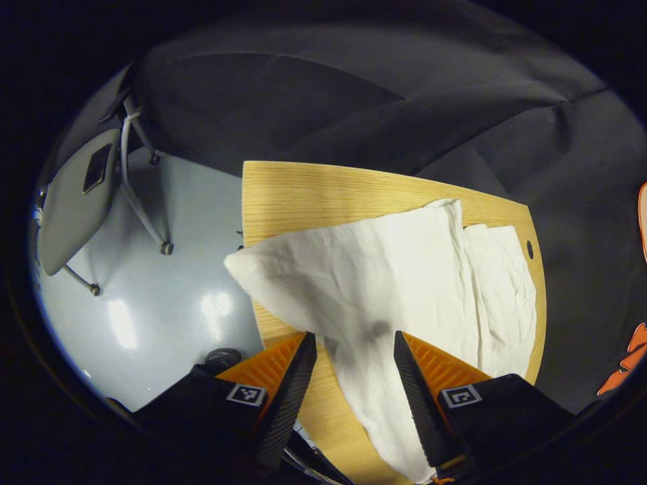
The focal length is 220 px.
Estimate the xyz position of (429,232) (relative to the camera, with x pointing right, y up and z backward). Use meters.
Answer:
(0.110, 0.013, -0.204)

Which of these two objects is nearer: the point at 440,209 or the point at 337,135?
the point at 440,209

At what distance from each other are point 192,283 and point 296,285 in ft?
2.478

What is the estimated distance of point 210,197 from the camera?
79.2cm

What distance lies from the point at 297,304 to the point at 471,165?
2.107 feet

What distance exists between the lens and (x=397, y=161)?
602mm

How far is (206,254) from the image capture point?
749 millimetres

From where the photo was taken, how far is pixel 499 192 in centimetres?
50.1

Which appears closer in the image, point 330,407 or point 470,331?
point 330,407

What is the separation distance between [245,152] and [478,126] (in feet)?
2.395

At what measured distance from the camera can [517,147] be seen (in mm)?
353

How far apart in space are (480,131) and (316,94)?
43.5 cm

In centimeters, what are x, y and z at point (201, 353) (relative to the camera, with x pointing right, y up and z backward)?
(-50.0, -47.8, -64.2)

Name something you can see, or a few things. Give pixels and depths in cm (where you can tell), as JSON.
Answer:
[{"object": "wooden table", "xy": [301, 188], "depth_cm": 16.8}, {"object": "pale floor", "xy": [180, 296], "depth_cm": 67.2}, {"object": "grey chair", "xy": [78, 202]}]

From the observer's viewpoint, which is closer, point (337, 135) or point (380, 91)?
point (380, 91)

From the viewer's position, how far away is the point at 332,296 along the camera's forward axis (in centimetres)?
15.2

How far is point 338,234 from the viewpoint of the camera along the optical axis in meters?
0.167

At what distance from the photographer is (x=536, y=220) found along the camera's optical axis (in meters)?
0.429
